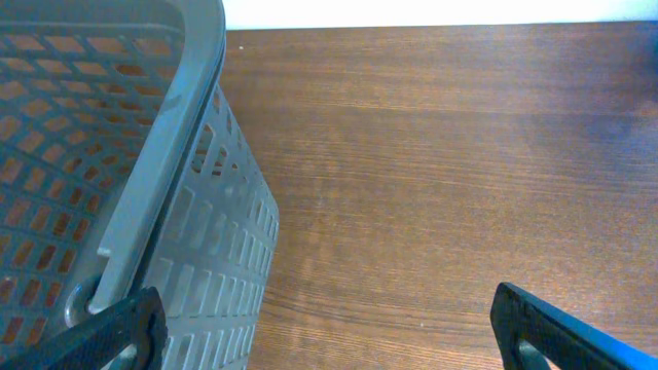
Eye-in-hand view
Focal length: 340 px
Operator: Suppose you drive the end effector forward by 2 in. Would you still come up short of the grey basket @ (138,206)?
Robot: no
Operator: Move the jaws to point at the grey basket: how far each way? A rough figure will do.
Robot: left: 3 in, then up: 1 in
